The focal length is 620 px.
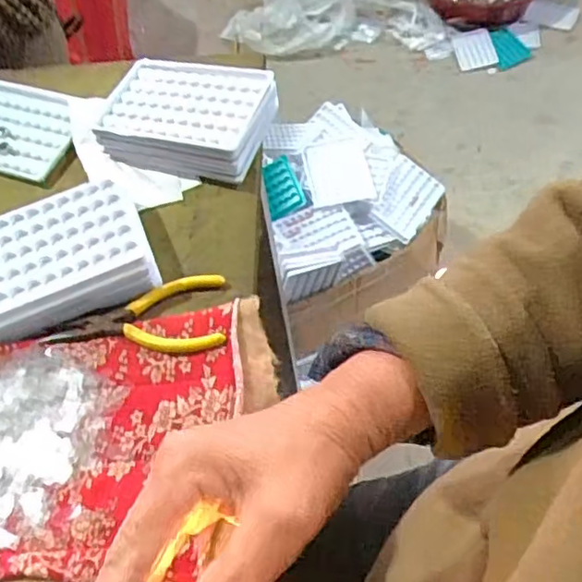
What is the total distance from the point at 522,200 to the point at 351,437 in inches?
49.08

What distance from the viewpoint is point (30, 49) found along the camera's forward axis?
724 millimetres

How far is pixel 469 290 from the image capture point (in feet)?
0.972

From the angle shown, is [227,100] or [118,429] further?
[227,100]

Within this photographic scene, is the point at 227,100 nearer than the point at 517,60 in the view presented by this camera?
Yes

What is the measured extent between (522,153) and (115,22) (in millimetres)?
975

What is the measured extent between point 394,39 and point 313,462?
5.196 ft

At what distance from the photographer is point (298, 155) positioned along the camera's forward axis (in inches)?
38.28

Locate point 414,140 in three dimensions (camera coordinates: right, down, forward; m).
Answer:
(0.294, -0.358, 1.488)

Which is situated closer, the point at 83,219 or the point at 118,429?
the point at 118,429

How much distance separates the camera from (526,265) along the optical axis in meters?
0.303

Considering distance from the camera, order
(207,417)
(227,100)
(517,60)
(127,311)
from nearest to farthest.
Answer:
(207,417)
(127,311)
(227,100)
(517,60)

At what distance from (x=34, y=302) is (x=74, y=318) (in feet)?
0.092

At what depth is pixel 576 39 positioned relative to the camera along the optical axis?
160.4 cm

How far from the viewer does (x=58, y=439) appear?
0.381 m

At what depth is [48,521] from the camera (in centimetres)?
35.4

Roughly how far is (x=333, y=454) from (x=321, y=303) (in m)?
0.669

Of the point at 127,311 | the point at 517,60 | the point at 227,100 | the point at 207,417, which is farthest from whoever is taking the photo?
the point at 517,60

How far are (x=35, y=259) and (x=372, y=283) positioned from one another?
1.954 ft

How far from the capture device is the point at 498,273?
0.993ft

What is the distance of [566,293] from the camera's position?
0.295 m

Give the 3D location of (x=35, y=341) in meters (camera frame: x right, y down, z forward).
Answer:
(-0.171, 0.034, 0.418)

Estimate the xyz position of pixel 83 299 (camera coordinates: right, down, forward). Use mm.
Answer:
(-141, 6, 423)
